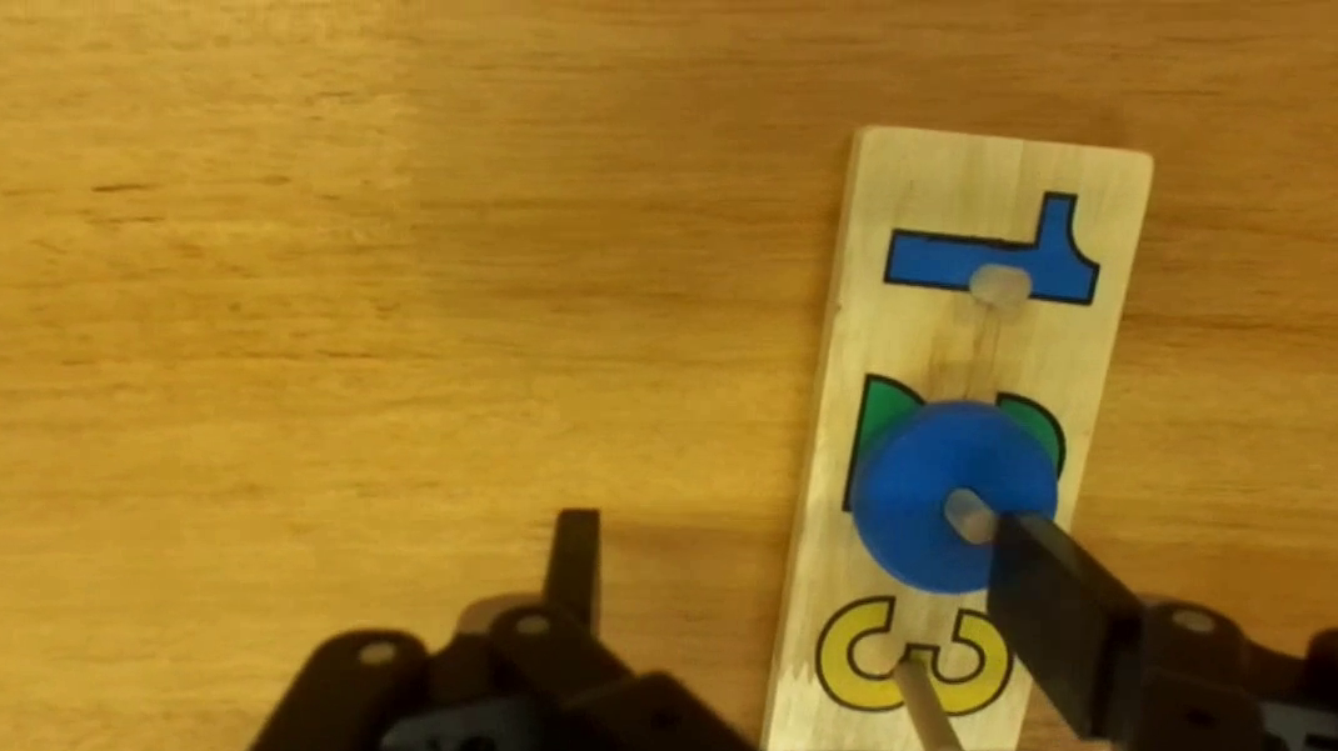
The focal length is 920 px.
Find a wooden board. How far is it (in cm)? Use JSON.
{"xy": [903, 331], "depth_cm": 18.3}
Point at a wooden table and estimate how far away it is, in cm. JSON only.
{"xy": [214, 374], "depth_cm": 19.5}
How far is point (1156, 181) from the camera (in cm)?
17.8
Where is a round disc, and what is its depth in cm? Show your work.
Pixel: (903, 482)
Edge pixels: (881, 565), (1016, 423)
Size in the image = √((1016 - 881)² + (565 - 423)²) = 196 px
Physical size ≈ 3.8 cm
Depth = focal length × physical size / size in the image = 920 × 3.8 / 196 = 17.8 cm
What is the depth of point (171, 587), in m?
0.209
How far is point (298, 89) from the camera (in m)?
0.179
